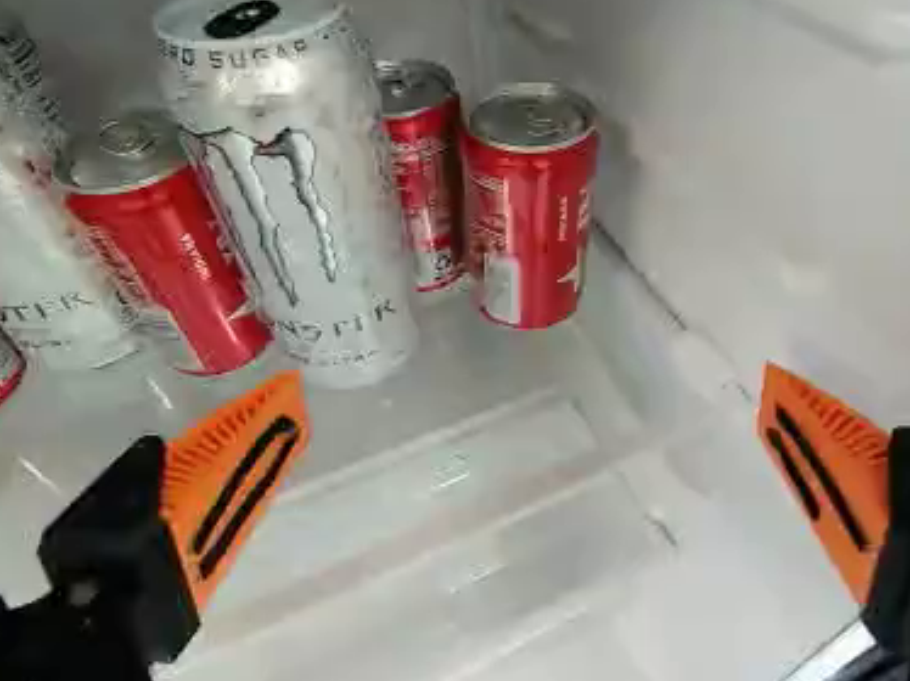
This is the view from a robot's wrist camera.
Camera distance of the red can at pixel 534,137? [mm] 225 millimetres
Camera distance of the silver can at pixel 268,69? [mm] 165 millimetres
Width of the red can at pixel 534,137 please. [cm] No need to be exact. 5 centimetres
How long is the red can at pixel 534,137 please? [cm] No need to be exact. 11 centimetres
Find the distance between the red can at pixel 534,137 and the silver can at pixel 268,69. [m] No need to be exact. 0.10 metres
